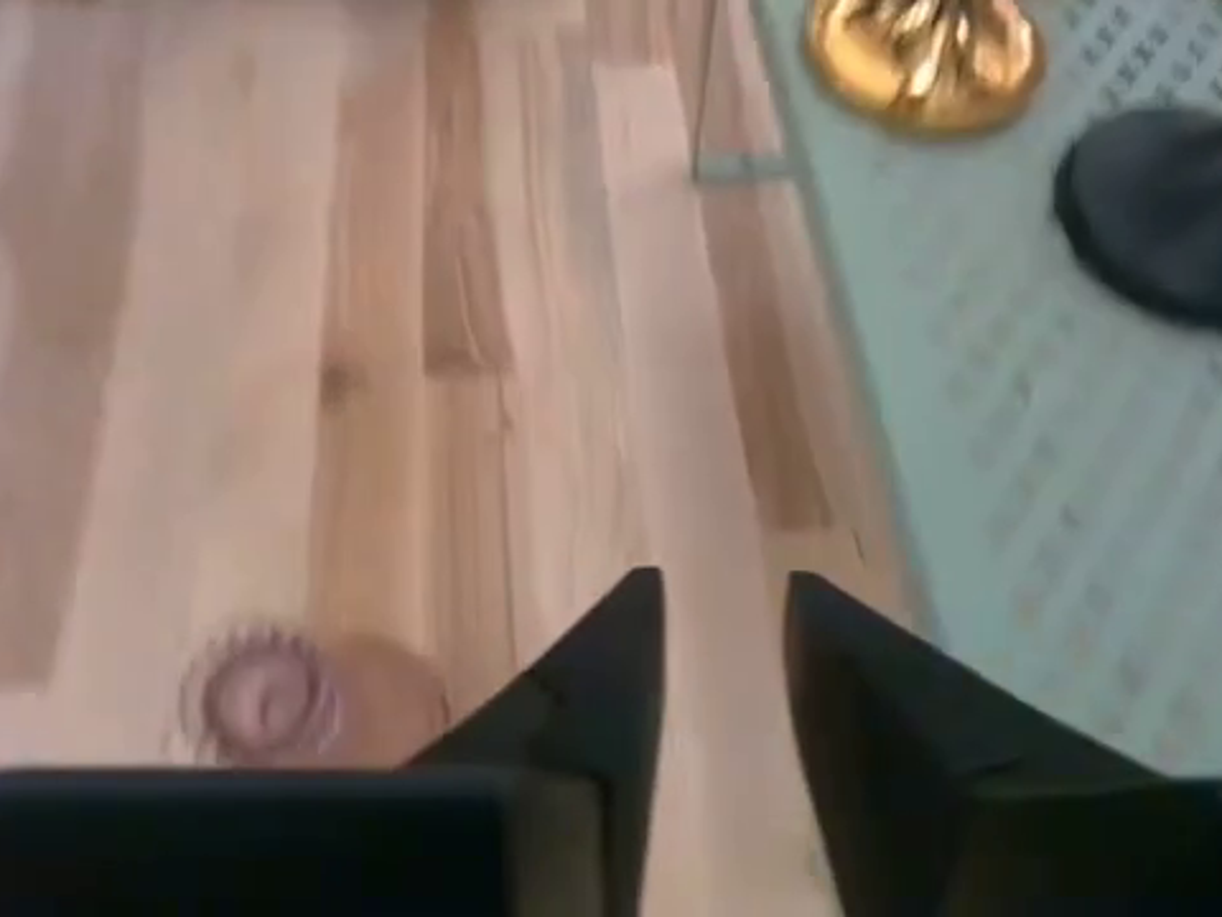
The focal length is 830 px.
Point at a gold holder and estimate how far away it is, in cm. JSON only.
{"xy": [933, 62], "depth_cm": 21.4}
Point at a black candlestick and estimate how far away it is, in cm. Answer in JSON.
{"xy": [1197, 215], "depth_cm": 19.3}
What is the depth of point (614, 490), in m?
0.334
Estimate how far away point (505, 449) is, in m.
0.340
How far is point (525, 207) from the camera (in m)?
0.393
